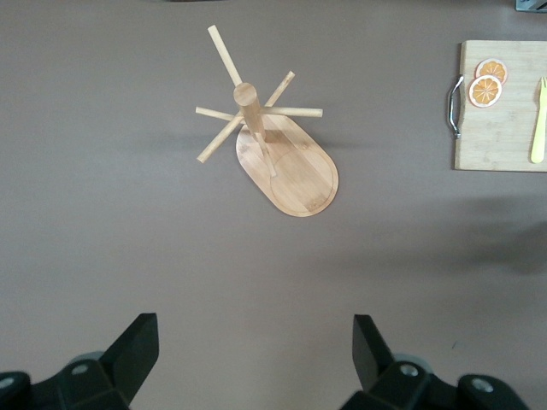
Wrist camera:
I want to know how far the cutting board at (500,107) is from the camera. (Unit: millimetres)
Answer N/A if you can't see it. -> 615 millimeters
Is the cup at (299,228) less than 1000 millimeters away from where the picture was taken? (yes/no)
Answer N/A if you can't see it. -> N/A
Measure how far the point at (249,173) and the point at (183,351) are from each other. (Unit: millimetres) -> 378 millimeters
